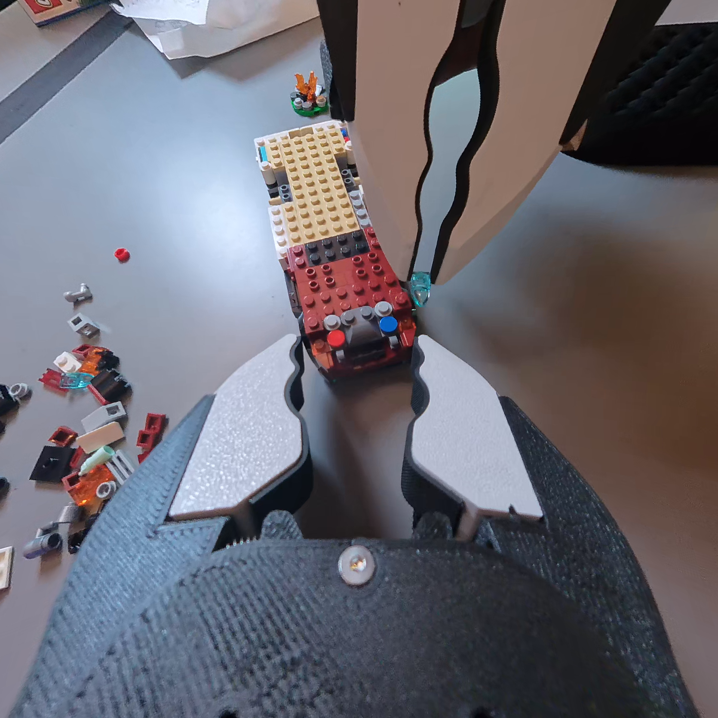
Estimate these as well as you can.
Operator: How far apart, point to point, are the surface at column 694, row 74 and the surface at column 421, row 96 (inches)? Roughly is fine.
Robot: Straight line: 10 in.
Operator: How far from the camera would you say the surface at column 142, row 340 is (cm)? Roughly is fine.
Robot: Approximately 17 cm.
